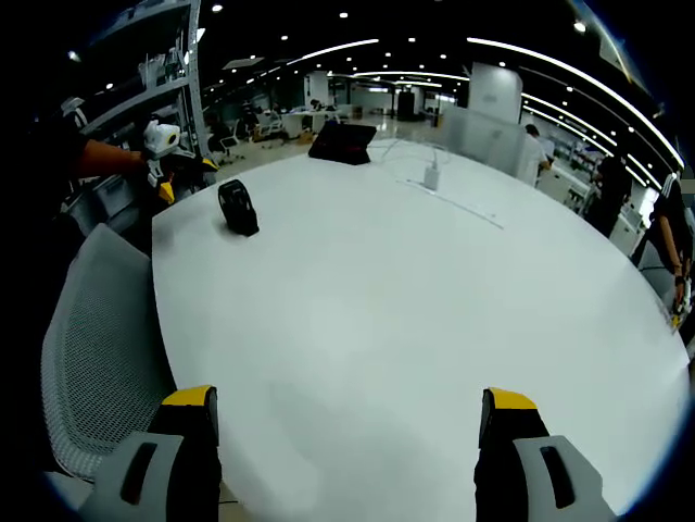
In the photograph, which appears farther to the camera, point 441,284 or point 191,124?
point 191,124

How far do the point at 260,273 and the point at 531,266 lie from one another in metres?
0.435

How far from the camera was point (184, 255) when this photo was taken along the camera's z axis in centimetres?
33.0

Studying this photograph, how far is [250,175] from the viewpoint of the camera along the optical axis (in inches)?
23.09

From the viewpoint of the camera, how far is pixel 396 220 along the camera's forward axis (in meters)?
0.385

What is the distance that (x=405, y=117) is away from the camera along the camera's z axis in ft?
15.140

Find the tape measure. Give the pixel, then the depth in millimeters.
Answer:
(237, 208), 343 millimeters

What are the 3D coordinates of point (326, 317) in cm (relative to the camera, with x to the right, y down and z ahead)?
(-2.5, 4.2, 24.5)

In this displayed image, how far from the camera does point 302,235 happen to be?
1.157ft

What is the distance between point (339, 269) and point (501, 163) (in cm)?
106.6

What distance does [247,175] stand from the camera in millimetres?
592

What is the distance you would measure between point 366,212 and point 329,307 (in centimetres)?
21.8

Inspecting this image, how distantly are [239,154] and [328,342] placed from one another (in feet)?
13.828

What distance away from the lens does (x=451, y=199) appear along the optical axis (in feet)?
1.511

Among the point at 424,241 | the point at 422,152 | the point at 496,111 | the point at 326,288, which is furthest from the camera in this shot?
the point at 496,111

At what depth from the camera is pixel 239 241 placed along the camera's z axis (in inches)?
13.67

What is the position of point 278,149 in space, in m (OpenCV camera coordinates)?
(-1.185, -2.129, 3.272)

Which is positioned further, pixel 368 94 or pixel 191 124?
pixel 368 94
